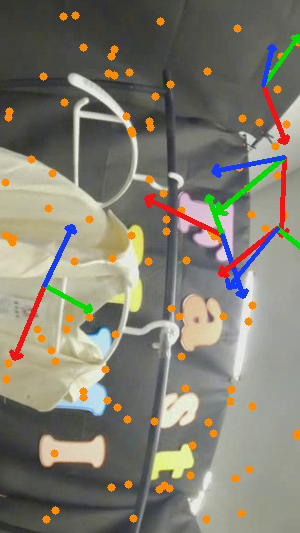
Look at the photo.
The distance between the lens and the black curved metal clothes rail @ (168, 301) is 19 in.
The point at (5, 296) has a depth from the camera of 15 in.
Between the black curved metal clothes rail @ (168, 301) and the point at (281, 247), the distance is 95 in.
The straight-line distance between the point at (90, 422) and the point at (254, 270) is 92 in.
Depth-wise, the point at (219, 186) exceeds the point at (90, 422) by 12 in.
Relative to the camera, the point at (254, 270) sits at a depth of 109 in.
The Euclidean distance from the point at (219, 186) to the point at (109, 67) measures 29 in.
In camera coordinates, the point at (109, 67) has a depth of 35 in.
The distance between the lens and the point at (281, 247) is 97 in.
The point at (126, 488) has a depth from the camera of 42 in.
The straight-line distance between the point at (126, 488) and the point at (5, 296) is 46 in.
